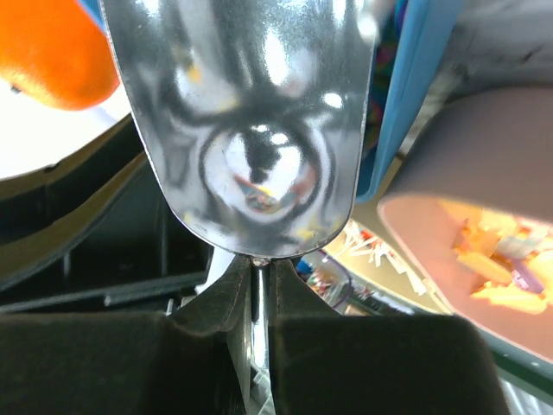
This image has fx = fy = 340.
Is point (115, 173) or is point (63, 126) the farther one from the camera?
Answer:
point (63, 126)
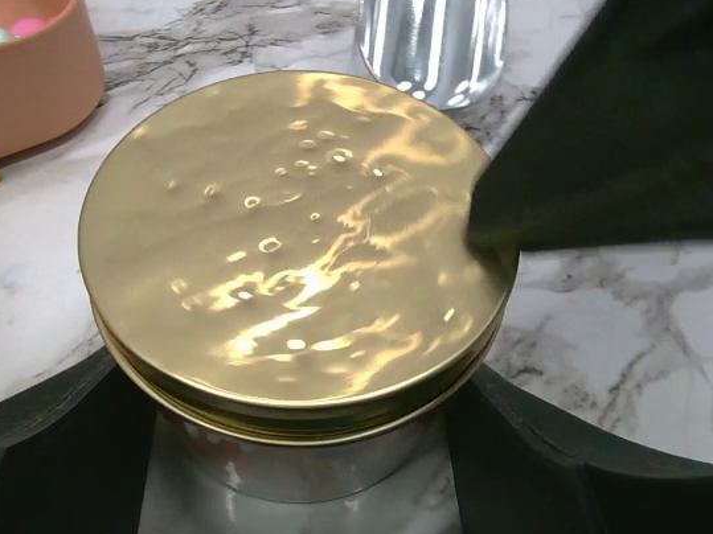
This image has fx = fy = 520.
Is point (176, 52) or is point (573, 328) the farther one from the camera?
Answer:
point (176, 52)
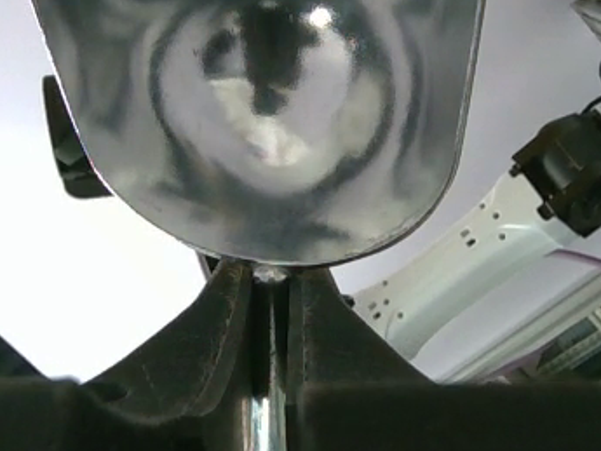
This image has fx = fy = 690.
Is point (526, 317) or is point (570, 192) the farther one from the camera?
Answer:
point (526, 317)
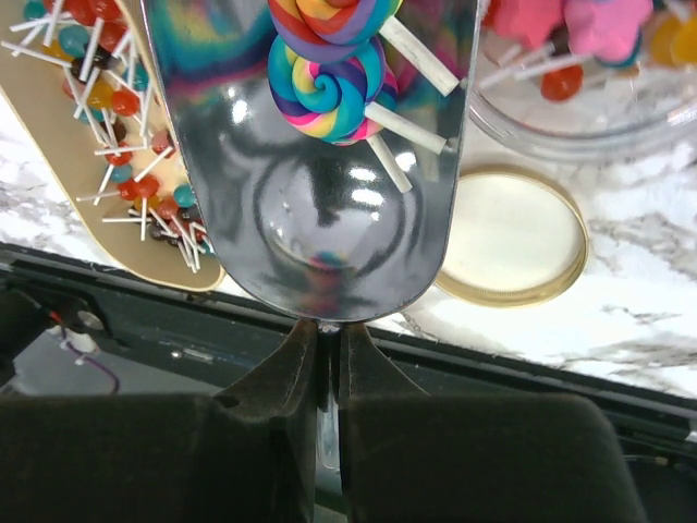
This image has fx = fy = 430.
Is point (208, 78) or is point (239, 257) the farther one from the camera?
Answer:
point (239, 257)
